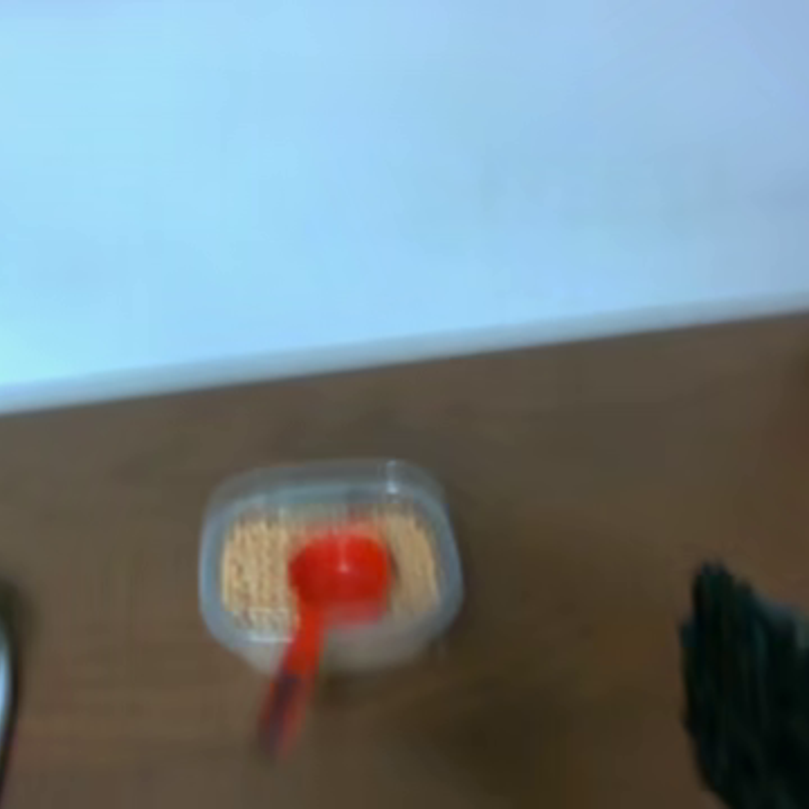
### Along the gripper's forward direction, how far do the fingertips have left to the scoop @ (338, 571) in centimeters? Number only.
28.0

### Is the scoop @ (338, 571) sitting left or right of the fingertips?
right

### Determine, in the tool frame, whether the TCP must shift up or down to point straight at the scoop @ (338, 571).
down

